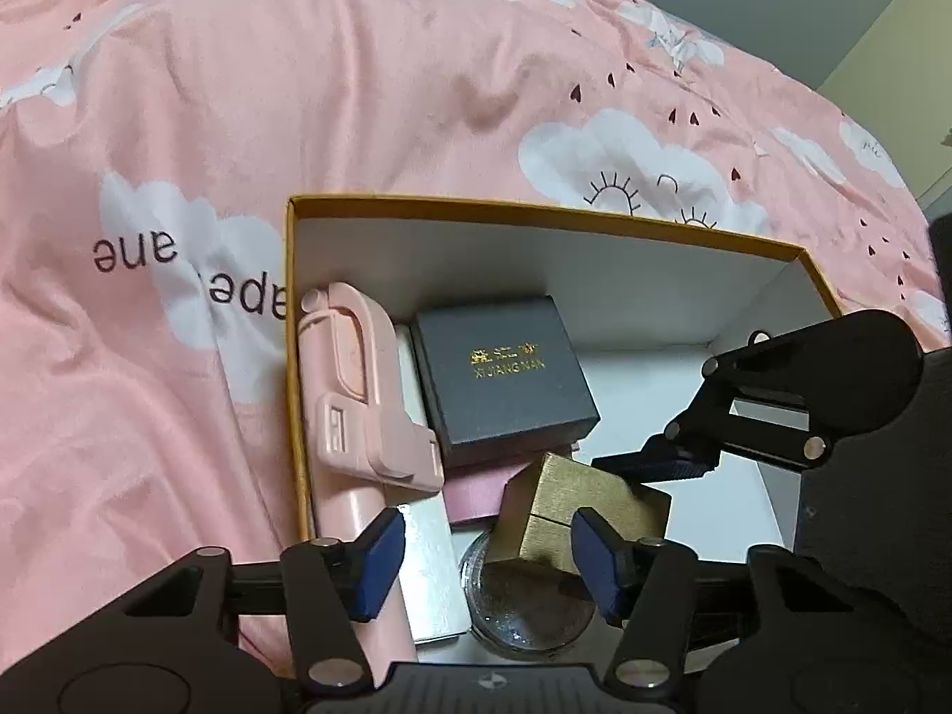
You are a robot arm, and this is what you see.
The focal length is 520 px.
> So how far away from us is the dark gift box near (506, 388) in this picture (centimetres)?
Approx. 23.9 centimetres.
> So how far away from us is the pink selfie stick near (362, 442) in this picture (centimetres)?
Approx. 18.4 centimetres.
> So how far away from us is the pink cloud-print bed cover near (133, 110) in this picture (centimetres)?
Approx. 20.2 centimetres.
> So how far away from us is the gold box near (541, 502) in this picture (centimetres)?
Approx. 19.3 centimetres.
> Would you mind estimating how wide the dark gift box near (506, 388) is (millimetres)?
Approx. 76 millimetres.
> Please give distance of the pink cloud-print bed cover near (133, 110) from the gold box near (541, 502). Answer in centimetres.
Approx. 29.0 centimetres.
